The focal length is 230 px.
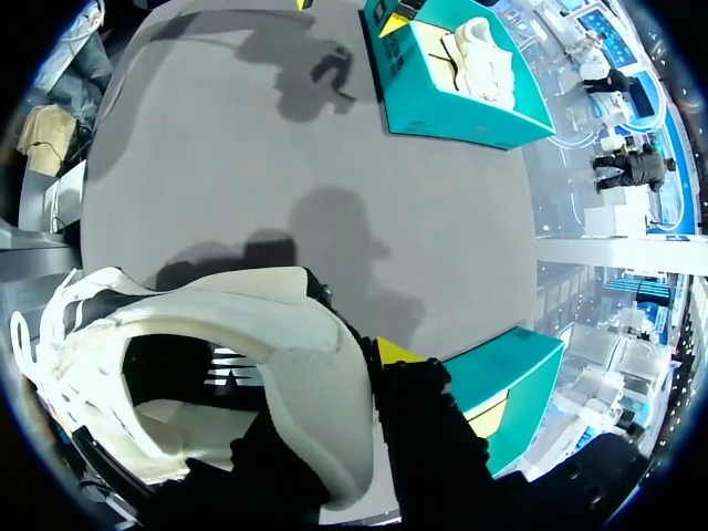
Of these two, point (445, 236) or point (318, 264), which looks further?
point (445, 236)

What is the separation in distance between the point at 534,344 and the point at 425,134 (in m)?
0.443

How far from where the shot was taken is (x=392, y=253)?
0.351 meters

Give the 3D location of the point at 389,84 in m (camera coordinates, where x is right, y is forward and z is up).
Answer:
(0.049, 0.299, 0.271)

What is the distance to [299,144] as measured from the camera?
0.309 metres

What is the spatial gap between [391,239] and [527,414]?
562 millimetres

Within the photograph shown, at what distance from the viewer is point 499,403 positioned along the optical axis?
1.446ft

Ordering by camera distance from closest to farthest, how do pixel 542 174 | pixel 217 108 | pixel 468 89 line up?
pixel 217 108 < pixel 468 89 < pixel 542 174

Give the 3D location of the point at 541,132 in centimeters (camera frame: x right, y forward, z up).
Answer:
(32.8, 28.2, 22.1)

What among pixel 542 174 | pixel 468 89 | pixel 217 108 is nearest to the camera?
pixel 217 108

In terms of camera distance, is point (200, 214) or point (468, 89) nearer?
point (200, 214)

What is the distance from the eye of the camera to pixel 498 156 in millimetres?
404

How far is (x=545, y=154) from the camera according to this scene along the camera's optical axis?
457 mm

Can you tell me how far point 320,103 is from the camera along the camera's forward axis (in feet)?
1.022

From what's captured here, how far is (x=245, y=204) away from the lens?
0.294 metres

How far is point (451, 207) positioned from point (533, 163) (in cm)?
32.7

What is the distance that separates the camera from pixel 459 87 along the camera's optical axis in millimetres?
352

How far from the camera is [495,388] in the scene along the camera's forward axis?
0.266m

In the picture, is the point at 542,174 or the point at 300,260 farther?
the point at 542,174

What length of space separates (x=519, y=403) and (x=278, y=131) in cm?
77.6

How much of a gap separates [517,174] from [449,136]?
0.210 m

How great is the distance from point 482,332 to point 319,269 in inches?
13.58

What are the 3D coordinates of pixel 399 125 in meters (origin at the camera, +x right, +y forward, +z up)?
(0.062, 0.312, 0.196)
